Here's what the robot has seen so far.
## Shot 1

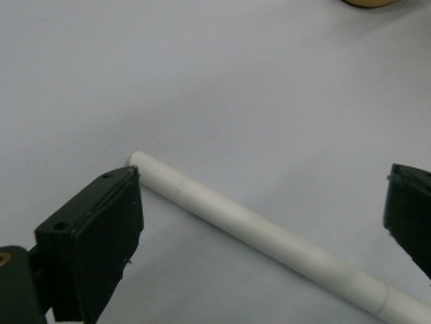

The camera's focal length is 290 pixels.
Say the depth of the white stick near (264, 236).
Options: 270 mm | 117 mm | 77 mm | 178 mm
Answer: 117 mm
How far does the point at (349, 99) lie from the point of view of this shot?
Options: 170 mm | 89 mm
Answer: 170 mm
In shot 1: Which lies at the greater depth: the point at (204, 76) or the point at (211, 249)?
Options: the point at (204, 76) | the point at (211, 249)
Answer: the point at (204, 76)
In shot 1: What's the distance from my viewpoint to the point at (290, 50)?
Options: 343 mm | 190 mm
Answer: 190 mm
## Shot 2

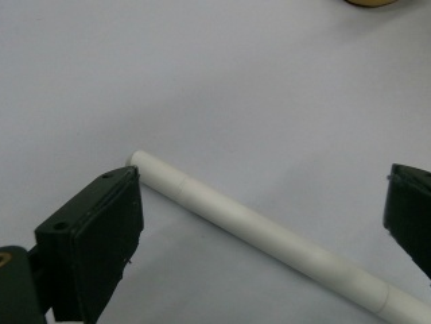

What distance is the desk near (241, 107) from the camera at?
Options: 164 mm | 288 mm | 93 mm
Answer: 164 mm
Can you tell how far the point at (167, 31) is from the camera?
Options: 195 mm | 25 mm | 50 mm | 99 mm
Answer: 195 mm
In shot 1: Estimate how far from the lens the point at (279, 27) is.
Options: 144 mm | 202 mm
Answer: 202 mm
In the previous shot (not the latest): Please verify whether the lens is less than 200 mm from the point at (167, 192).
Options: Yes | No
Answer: Yes
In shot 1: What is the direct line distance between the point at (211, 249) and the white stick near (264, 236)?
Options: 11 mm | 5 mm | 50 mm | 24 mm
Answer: 24 mm
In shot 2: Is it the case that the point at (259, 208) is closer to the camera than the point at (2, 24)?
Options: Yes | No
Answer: Yes
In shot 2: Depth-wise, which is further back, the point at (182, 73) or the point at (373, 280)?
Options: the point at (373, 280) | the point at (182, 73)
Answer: the point at (182, 73)
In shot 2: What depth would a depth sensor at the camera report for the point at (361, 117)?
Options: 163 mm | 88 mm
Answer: 163 mm
